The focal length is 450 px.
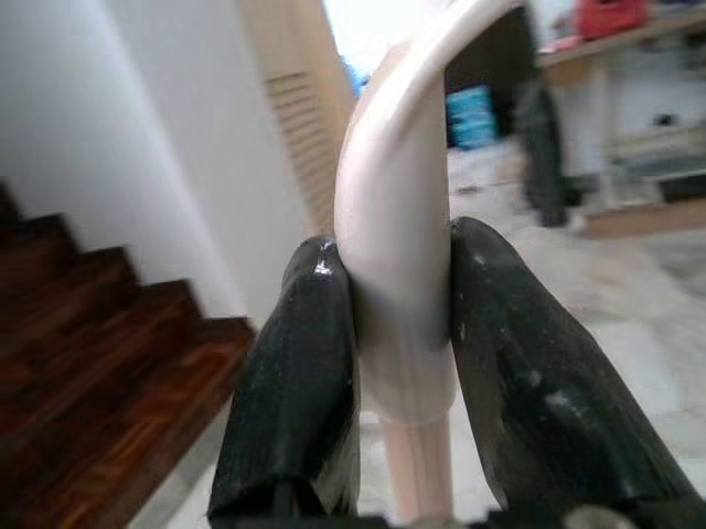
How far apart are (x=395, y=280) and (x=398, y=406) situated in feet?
0.116

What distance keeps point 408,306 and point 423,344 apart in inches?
0.40

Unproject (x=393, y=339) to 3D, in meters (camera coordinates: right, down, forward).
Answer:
(0.008, 0.016, 0.086)

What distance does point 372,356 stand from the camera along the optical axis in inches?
3.54

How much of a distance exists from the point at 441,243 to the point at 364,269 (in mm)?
14

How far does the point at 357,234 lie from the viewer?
2.97 inches

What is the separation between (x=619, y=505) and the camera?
7.5 cm

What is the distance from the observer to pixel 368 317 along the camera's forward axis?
0.275ft

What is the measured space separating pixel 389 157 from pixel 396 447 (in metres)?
0.077

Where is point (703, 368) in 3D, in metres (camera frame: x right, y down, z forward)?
(0.746, 0.238, 0.947)

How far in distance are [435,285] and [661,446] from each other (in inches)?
2.06

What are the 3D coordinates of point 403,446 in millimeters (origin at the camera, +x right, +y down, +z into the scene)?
(12, 47, 110)

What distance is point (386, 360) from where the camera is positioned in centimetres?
9.0

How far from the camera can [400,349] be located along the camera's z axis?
0.087 m

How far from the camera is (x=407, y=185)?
0.231 ft

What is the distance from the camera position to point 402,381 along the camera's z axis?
93mm

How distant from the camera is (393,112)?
6.5cm
